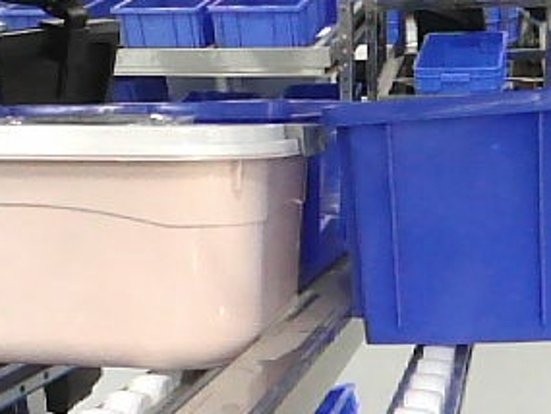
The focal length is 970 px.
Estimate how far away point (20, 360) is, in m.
0.644
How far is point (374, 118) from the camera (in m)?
0.642
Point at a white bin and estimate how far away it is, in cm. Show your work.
Location: (87, 244)
Edges: (46, 362), (49, 125)
Span in the image = √((49 − 46)² + (362 − 125)²) = 237 px
Real span ≈ 15.6 cm
Depth = focal length × real span / span in the image = 970 × 15.6 / 237 = 63.8 cm
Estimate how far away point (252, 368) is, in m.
0.561
